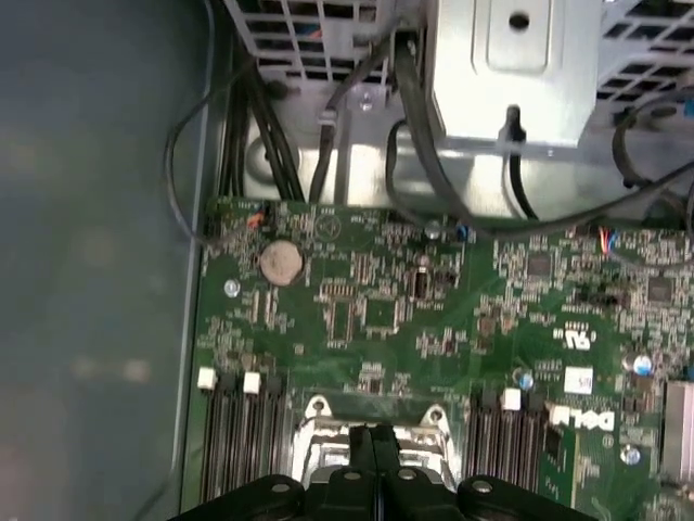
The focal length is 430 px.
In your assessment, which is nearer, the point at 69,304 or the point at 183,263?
the point at 69,304

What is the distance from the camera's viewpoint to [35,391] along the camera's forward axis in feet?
0.349

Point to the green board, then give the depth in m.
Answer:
[369,315], 0.206 m

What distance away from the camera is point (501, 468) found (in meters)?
0.200

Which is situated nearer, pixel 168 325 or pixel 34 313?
pixel 34 313

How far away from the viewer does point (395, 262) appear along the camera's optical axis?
0.207 meters

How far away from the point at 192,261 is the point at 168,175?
47 millimetres

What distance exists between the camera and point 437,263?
0.676ft

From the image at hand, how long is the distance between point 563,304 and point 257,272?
0.147m

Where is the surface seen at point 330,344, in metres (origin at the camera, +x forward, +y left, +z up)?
(0.206, 0.007, -0.038)

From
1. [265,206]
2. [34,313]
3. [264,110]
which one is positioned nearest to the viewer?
[34,313]

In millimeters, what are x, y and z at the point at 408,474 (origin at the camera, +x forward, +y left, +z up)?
(107, -16, -52)

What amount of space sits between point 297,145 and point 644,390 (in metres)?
0.207

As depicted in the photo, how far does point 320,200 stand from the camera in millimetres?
222

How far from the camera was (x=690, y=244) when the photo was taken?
203 millimetres

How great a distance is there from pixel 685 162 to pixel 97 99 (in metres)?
0.263

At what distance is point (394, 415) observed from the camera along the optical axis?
20.4 centimetres

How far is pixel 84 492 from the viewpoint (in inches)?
5.17
